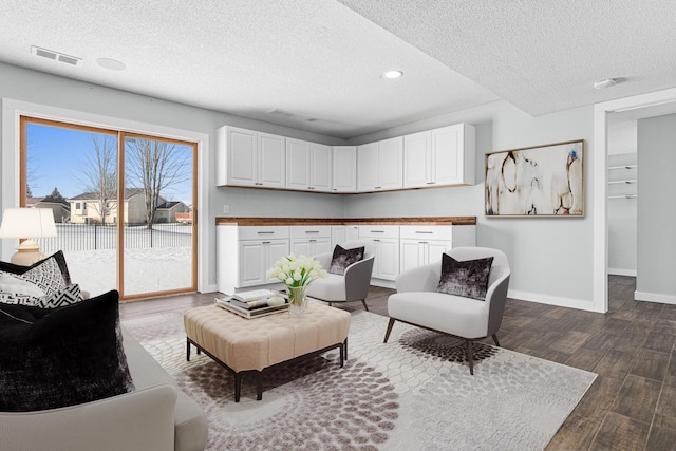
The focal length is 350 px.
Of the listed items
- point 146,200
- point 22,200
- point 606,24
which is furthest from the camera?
point 146,200

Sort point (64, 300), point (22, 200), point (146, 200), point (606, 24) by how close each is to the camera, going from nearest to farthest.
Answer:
1. point (64, 300)
2. point (606, 24)
3. point (22, 200)
4. point (146, 200)

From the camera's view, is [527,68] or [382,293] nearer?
[527,68]

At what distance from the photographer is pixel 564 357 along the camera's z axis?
2555 mm

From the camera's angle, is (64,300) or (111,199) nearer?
(64,300)

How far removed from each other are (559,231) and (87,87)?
563 cm

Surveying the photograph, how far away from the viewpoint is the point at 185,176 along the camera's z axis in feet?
16.1

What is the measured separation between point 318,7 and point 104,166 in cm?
331

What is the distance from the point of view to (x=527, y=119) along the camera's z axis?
14.4 ft

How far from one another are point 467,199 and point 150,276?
14.3 ft

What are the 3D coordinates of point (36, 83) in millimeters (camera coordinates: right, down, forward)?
(-3088, -1449, 3631)

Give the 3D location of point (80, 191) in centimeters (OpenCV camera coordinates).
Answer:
(-301, -40, 416)

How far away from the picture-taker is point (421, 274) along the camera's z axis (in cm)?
300

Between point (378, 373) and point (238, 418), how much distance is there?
93 centimetres

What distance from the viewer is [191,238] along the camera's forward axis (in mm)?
4930

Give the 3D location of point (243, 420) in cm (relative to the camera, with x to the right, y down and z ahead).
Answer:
(-47, 97, 176)

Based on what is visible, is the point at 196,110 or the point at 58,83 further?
the point at 196,110

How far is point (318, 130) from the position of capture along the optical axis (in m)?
6.03

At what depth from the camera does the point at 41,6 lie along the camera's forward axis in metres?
2.54

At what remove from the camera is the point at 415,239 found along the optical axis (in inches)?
189

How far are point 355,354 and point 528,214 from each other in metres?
3.01

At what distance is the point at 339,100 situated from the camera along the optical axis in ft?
14.9

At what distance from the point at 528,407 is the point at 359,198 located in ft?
15.6
